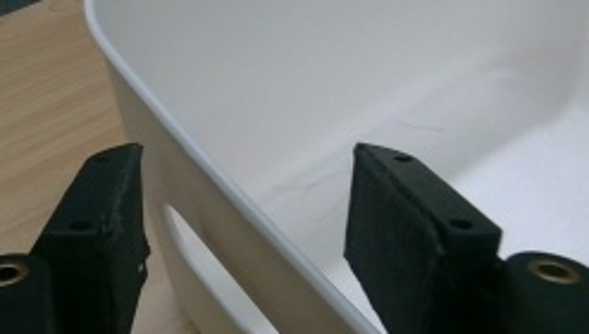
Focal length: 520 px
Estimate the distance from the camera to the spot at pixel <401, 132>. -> 29.8 cm.
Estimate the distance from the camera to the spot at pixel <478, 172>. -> 28.9 cm.
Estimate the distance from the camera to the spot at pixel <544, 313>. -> 7.0 cm.
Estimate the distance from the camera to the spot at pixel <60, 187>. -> 26.1 cm.
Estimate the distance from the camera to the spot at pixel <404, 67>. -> 29.8 cm.
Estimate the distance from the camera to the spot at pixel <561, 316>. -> 6.9 cm.
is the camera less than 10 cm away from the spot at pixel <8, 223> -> No.
